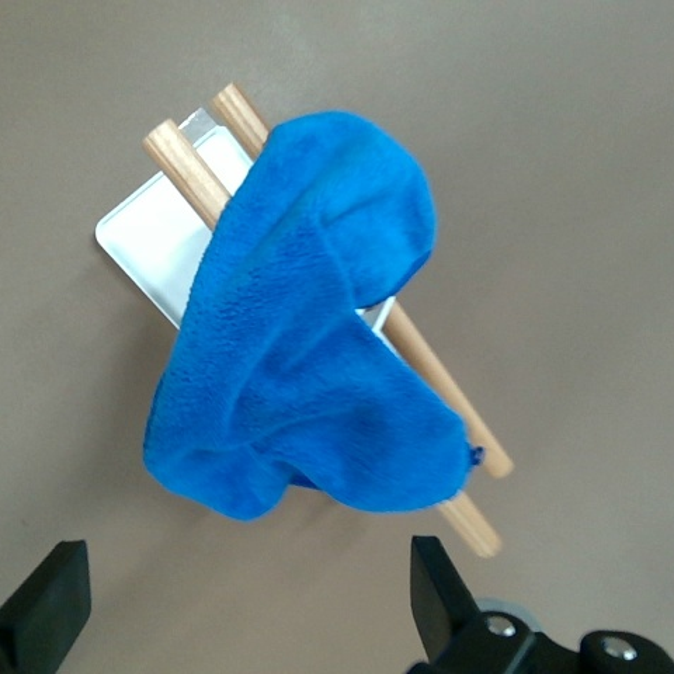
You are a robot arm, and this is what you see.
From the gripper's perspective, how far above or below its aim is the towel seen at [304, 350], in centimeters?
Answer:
up by 5.7
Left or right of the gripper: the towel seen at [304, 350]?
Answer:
right
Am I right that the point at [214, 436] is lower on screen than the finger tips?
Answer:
no
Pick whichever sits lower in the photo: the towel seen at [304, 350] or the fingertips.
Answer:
the fingertips
